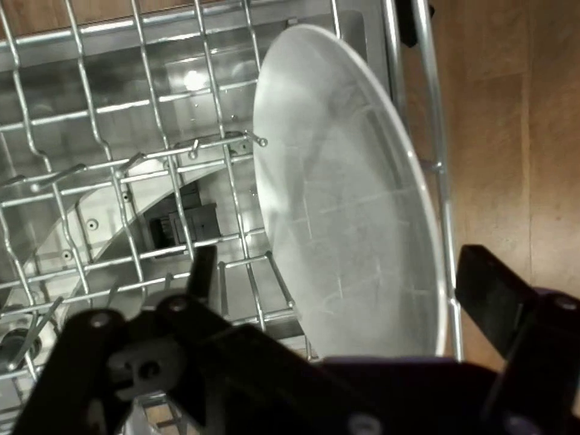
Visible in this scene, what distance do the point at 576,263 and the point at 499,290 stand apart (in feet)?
3.629

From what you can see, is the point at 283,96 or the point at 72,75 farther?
the point at 72,75

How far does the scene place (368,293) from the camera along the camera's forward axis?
0.227m

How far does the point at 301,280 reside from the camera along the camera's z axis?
1.005 feet

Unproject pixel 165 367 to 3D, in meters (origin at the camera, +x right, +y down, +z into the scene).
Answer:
(-0.032, 0.039, 0.113)

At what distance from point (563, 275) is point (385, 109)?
3.624ft

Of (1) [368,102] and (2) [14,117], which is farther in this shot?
(2) [14,117]

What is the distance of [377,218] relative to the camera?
0.197 metres

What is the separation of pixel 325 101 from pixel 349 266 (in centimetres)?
9.0

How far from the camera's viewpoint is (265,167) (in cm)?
30.8

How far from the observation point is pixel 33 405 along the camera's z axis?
7.8 cm

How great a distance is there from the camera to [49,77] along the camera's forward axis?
0.650 metres

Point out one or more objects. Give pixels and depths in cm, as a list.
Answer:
- rack rail (441,180): 18.2 cm

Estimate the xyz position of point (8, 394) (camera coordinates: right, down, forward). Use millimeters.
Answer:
(-233, 147, 351)

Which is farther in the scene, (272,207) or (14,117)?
(14,117)

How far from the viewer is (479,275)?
150mm

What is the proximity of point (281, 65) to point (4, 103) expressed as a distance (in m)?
0.600

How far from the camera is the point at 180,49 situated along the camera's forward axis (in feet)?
2.226
